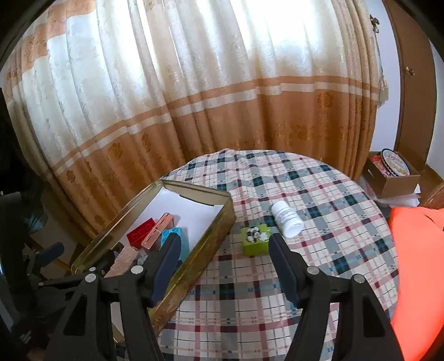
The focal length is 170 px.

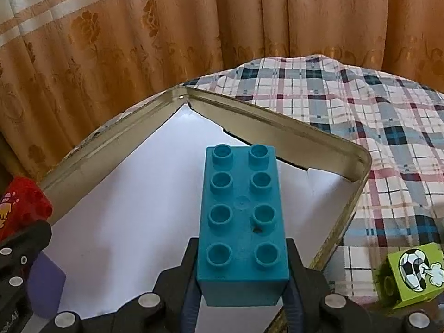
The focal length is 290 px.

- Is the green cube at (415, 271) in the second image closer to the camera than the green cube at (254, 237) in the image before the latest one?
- yes
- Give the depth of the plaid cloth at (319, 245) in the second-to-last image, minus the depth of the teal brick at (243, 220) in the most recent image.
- 0.115 metres
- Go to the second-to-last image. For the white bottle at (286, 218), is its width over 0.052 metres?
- no
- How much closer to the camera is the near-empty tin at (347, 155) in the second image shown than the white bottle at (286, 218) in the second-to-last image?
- 0.041 metres
